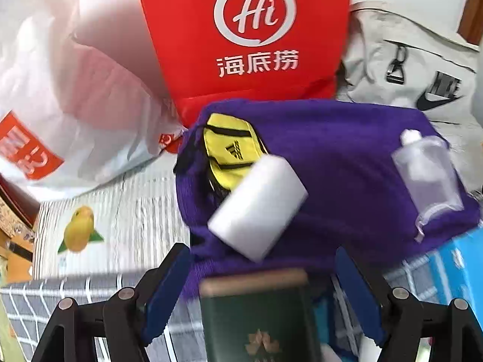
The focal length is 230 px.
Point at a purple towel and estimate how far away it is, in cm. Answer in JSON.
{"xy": [342, 150], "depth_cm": 28.5}
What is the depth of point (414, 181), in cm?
25.4
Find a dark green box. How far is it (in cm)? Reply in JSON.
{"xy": [263, 342], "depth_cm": 12.7}
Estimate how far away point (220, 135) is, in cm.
25.1
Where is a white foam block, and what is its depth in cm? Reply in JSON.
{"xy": [258, 207], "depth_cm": 17.9}
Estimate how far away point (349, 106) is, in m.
0.29
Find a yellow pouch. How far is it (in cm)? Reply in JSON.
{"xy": [231, 150], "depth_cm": 25.0}
